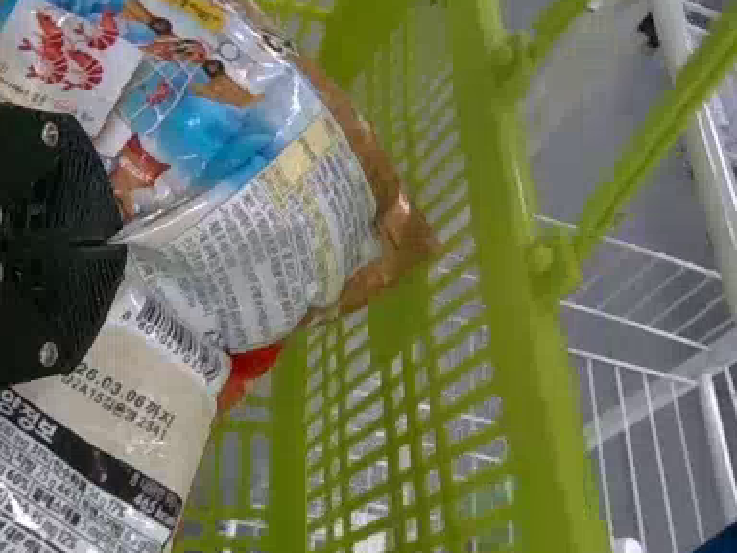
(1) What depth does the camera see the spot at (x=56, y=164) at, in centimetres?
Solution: ~15.2 centimetres
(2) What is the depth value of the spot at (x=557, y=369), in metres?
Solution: ~0.197 metres
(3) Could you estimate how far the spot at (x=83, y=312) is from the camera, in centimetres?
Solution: ~16.0 centimetres
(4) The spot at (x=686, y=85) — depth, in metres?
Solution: ~0.166 metres
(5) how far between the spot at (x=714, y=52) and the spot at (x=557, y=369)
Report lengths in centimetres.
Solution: ~8.6 centimetres
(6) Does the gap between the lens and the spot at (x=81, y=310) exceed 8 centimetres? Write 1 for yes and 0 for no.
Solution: 1
